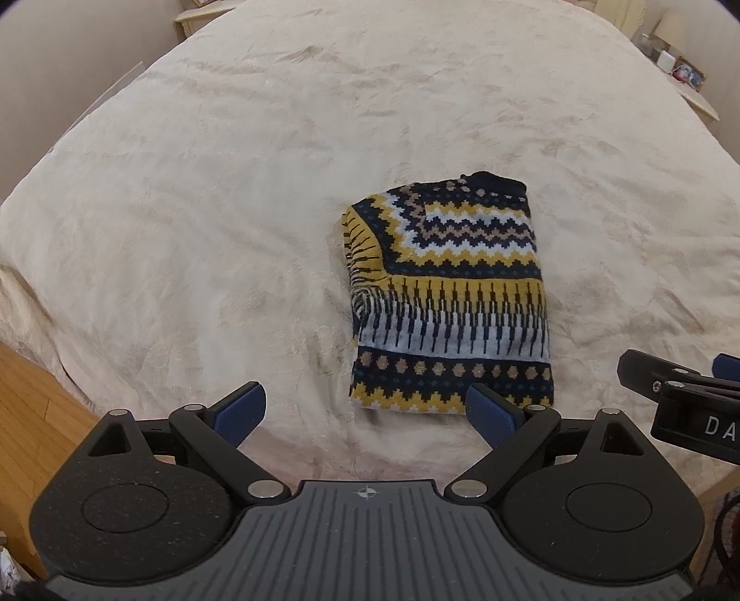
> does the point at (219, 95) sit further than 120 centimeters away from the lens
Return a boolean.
false
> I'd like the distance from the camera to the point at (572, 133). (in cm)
around 47.6 centimeters
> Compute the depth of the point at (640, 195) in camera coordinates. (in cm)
around 42.3 centimeters
